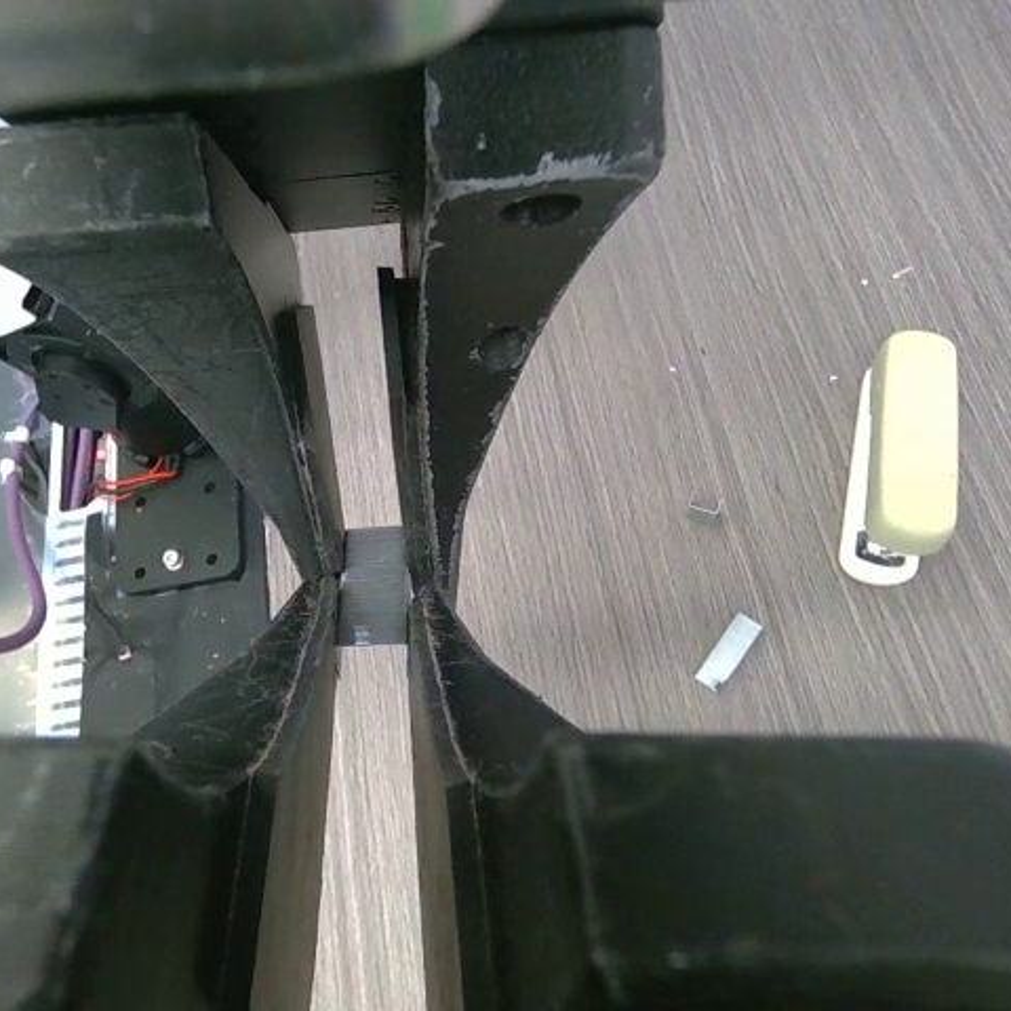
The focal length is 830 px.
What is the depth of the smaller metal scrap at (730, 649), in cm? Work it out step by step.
Real size: about 3.4 cm
Opposite edges: (707, 685), (750, 620)
Size in the image = sqrt((750 - 707)^2 + (685 - 620)^2) = 78 px
Distance = focal length * real size / size in the image = 830 * 3.4 / 78 = 36.2 cm
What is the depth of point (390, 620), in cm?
14.1
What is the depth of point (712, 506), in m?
0.377
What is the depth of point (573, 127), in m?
0.069
